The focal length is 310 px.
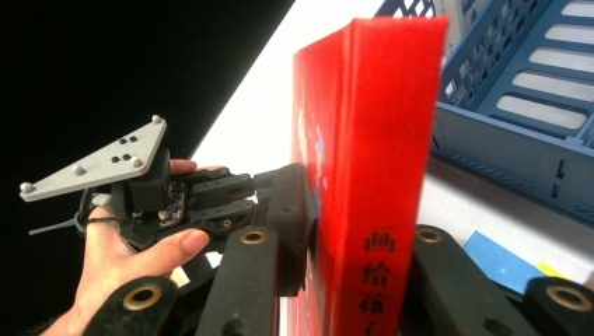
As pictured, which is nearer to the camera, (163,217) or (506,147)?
(506,147)

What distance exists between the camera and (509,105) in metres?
0.253

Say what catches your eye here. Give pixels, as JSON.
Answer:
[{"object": "red book", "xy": [364, 231]}]

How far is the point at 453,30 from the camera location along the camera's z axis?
0.206 meters

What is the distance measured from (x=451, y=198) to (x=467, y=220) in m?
0.021

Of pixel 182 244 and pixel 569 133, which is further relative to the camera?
pixel 569 133

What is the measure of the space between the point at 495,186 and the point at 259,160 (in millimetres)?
260

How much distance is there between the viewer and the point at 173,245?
0.201m

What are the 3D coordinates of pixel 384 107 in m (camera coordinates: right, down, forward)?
(0.013, -0.009, 0.044)

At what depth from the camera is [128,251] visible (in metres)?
0.211

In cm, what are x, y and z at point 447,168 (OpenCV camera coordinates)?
(13.0, 0.0, 26.2)

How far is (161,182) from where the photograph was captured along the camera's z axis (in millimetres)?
199

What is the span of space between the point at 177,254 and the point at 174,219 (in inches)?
1.08

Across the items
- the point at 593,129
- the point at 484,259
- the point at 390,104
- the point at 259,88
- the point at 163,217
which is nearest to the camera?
the point at 390,104

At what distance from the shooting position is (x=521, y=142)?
6.37 inches

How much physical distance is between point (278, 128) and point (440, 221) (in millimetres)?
230

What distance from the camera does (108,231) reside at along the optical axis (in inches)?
8.26

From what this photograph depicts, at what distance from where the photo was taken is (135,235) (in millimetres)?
209
